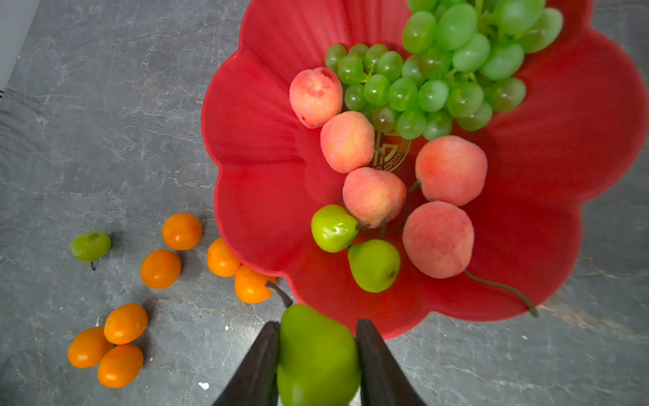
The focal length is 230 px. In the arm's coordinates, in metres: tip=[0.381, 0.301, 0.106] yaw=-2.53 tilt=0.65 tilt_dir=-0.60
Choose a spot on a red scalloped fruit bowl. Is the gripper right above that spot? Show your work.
Red scalloped fruit bowl: pixel (252, 141)
Going straight down, the gripper lands at: (319, 332)
Gap right in the picture: about -0.073 m
Gap up in the picture: about 0.109 m
Picture right, in the arm's axes = (cos(yaw), sin(yaw)) = (cos(-2.53), sin(-2.53)) = (-0.819, -0.574)
Picture up, in the arm's axes = (-sin(yaw), cos(yaw)) = (0.574, -0.819)
Move = gap right * picture right + gap up * picture up = -0.073 * (-0.819, -0.574) + 0.109 * (0.574, -0.819) = (0.122, -0.047) m
Target = tip + move = (0.381, 0.301) + (0.122, -0.047) = (0.503, 0.254) m
Distance to move = sqrt(0.122^2 + (-0.047)^2) = 0.131 m
Lined up (within 0.02 m)? 0.131 >= 0.02, so no
